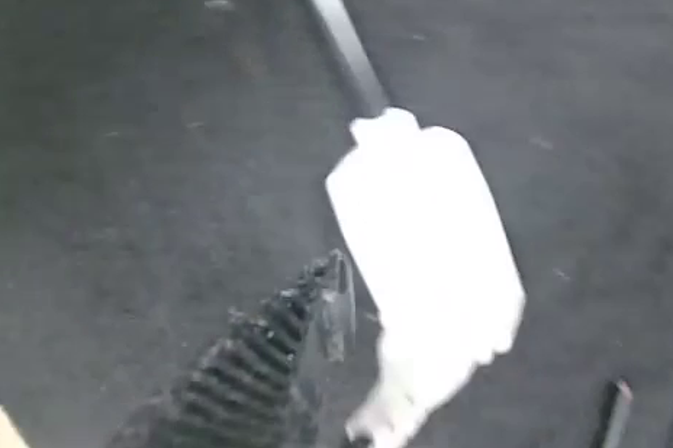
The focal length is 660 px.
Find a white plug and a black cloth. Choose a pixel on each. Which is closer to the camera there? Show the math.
White plug: pixel (421, 261), depth ≈ 16.9 cm
Black cloth: pixel (646, 22), depth ≈ 14.3 cm
Depths: 14.3 < 16.9
Answer: black cloth
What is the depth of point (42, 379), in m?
0.187
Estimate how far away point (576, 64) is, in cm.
14.8
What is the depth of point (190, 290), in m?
0.175
